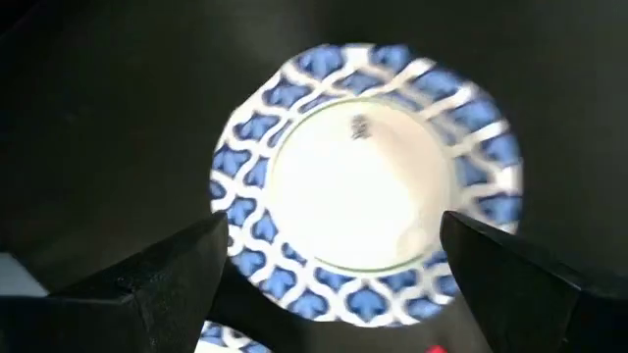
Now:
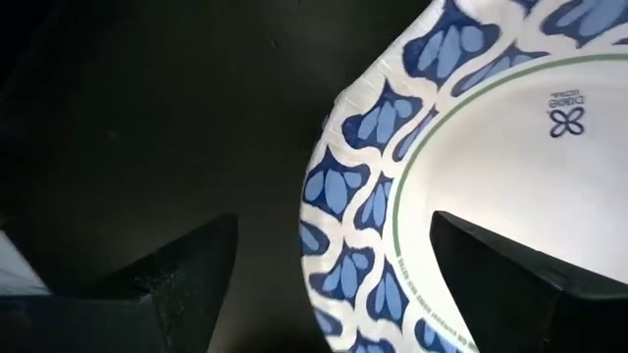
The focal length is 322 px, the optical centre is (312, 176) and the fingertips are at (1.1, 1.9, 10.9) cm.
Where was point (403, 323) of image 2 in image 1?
[273, 243]
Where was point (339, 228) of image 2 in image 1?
[232, 185]
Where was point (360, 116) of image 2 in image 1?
[243, 124]
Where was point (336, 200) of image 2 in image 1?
[229, 169]
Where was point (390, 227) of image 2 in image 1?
[267, 186]
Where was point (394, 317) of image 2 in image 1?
[268, 239]
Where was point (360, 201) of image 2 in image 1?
[246, 170]
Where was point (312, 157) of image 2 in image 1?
[217, 143]
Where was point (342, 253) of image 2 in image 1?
[235, 199]
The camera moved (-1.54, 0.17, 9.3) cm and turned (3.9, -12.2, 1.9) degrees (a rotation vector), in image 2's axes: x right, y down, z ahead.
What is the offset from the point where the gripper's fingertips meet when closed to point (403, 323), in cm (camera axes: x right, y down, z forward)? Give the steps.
In image 1: (273, 243)
Lens distortion: small
Corrected for the turn = (273, 243) rotated by (-3.9, 12.2, -1.9) degrees = (344, 266)
Disparity in x = 344 - 403 = -59 px
Pixels from centre = 344 - 312 = 32 px
Depth = (focal length * move right - pixels from centre * move ahead) / disparity = (322 * (-1.54) - 32 * 9.3) / (-59) = (-495.88 - 297.6) / (-59) = -793.48 / (-59) = 13.4 cm
Right of the camera = (x - centre x) * depth / focal length = (403 - 312) * 13.4 / 322 = 3.8 cm
Down from the camera = (y - centre y) * depth / focal length = (323 - 176) * 13.4 / 322 = 6.1 cm
From the fingertips = (right, down, depth) - fingertips = (3.8, 6.1, 13.4) - (1.1, 1.9, 10.9) = (2.7, 4.2, 2.5) cm
Between the fingers? no
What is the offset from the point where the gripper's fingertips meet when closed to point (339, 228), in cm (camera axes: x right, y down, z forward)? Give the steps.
In image 1: (232, 185)
Lens distortion: small
Corrected for the turn = (232, 185) rotated by (-3.9, 12.2, -1.9) degrees = (303, 208)
Disparity in x = 303 - 339 = -36 px
Pixels from centre = 303 - 312 = -9 px
Depth = (focal length * move right - pixels from centre * move ahead) / disparity = (322 * (-1.54) - (-9) * 9.3) / (-36) = (-495.88 - (-83.7)) / (-36) = -412.18 / (-36) = 11.4 cm
Right of the camera = (x - centre x) * depth / focal length = (339 - 312) * 11.4 / 322 = 1.0 cm
Down from the camera = (y - centre y) * depth / focal length = (228 - 176) * 11.4 / 322 = 1.8 cm
From the fingertips = (right, down, depth) - fingertips = (1.0, 1.8, 11.4) - (1.1, 1.9, 10.9) = (-0.1, -0.1, 0.5) cm
Between the fingers? yes
